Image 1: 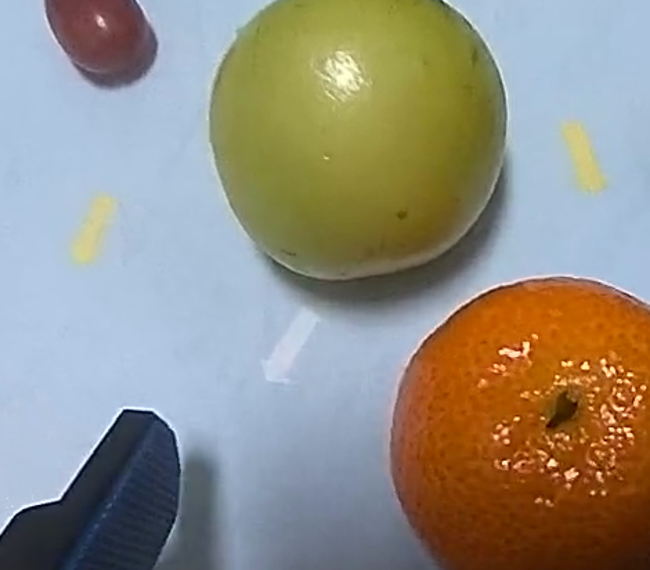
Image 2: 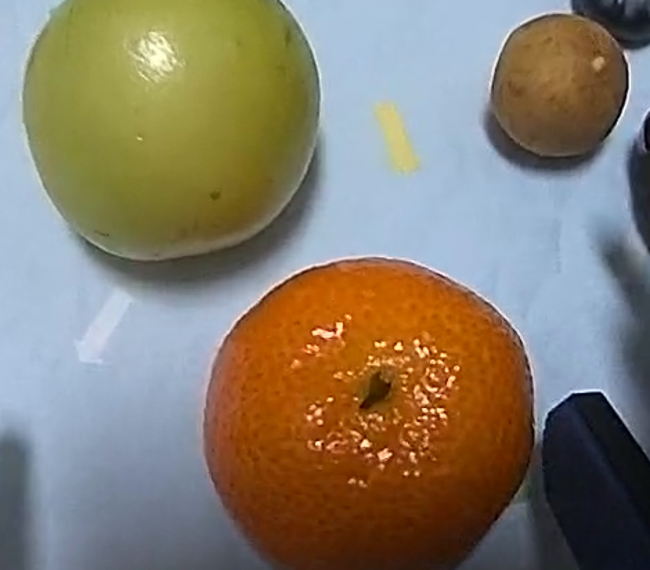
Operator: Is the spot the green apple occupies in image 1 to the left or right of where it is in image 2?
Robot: right
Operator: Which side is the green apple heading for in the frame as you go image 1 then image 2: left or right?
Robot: left
